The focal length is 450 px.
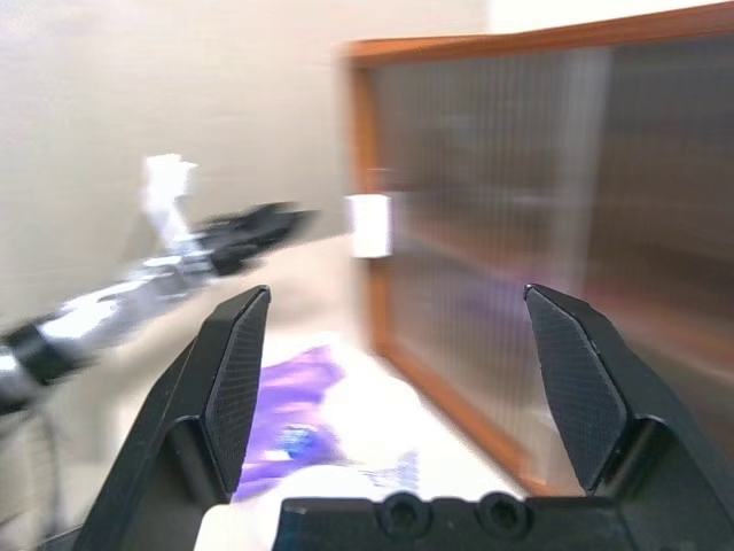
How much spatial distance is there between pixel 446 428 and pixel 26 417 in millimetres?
342

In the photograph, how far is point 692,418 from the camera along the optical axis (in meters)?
0.07

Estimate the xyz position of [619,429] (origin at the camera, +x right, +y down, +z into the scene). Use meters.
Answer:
(0.040, 0.024, 0.070)

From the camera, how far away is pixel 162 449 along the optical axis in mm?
65

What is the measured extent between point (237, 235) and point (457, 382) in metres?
0.23

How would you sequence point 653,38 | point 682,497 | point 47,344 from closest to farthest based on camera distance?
point 682,497 → point 653,38 → point 47,344

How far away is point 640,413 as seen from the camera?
6.7 centimetres

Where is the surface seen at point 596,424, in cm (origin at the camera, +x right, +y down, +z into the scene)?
(4.0, 2.5, 7.6)

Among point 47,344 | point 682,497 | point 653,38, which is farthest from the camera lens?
point 47,344

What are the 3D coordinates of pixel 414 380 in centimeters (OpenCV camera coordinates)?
(4.9, 9.8, 41.6)

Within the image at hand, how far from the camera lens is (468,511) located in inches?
2.47

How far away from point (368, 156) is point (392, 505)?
337mm

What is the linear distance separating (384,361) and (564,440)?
0.37 meters

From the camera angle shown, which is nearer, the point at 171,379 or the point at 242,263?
the point at 171,379

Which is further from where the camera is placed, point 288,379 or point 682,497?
point 288,379

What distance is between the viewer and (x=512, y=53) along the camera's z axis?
22.2 centimetres

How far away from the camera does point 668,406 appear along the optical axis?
68 mm

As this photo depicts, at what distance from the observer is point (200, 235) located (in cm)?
40.4

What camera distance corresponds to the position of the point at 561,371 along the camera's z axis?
0.299ft

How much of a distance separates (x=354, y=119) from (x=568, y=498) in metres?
0.35

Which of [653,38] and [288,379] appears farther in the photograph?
[288,379]

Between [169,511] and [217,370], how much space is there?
0.071ft

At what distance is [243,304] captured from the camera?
0.315ft
